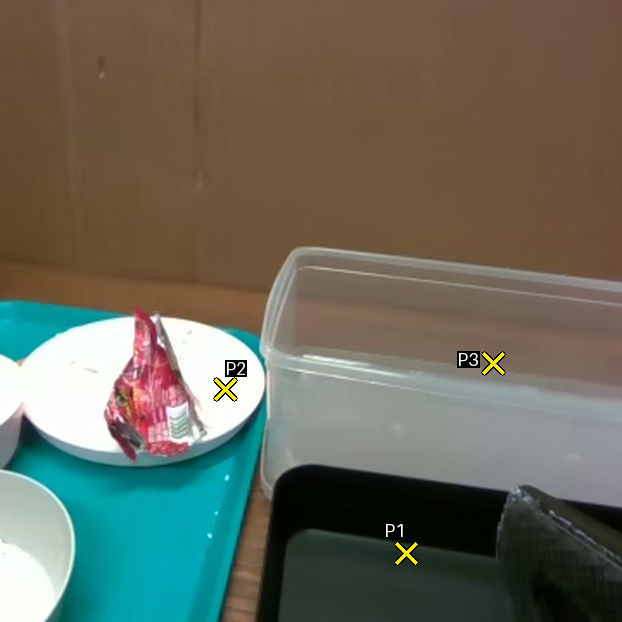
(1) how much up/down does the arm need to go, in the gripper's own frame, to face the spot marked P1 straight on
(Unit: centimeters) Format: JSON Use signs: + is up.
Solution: {"up_cm": -18.1}
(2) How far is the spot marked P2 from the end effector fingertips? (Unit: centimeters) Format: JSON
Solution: {"estimate_cm": 34.1}
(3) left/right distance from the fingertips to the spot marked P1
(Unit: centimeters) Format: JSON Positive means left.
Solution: {"left_cm": -9.8}
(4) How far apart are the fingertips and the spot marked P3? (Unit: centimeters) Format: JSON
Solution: {"estimate_cm": 43.8}
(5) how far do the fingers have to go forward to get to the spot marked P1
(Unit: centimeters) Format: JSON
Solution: {"estimate_cm": 15.4}
